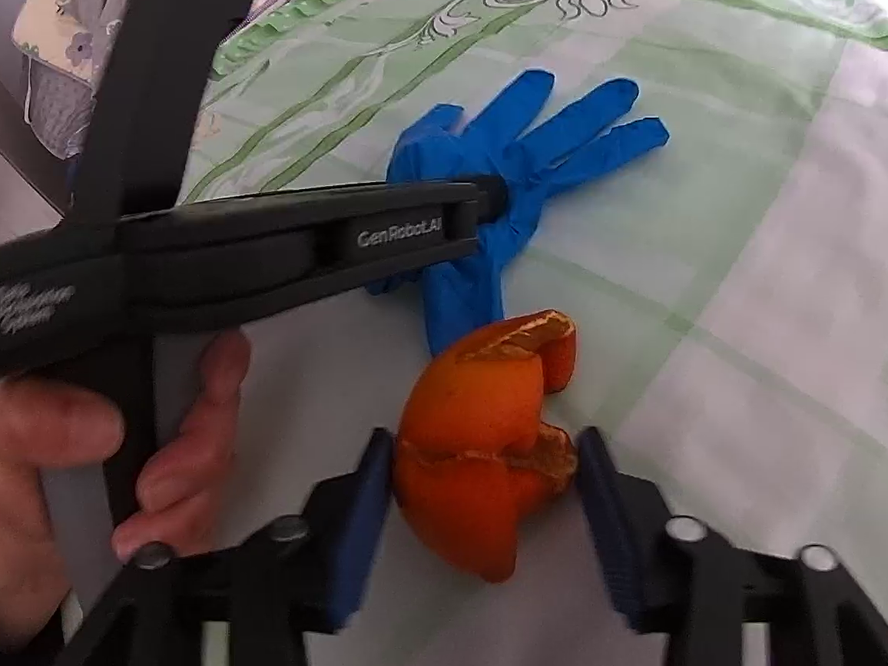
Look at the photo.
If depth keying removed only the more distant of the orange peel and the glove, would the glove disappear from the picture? Yes.
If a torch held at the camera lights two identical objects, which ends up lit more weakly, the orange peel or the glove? The glove.
